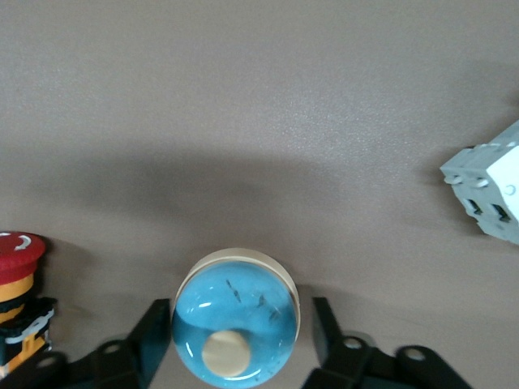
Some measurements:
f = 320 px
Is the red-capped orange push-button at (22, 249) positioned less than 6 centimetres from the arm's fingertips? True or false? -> False
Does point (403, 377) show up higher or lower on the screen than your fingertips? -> Lower
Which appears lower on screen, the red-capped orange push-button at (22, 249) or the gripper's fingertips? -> The gripper's fingertips
